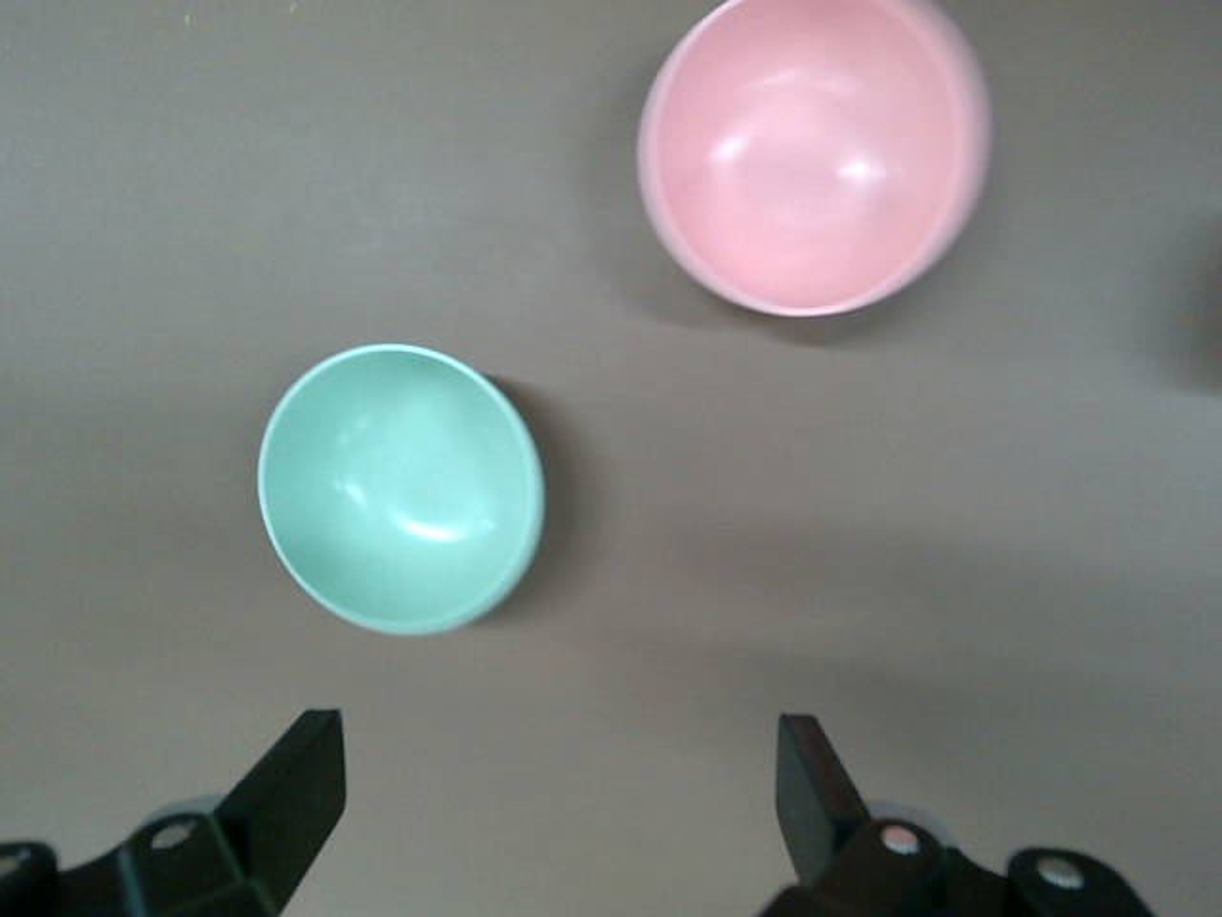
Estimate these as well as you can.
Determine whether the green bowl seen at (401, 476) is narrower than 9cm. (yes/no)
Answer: No.
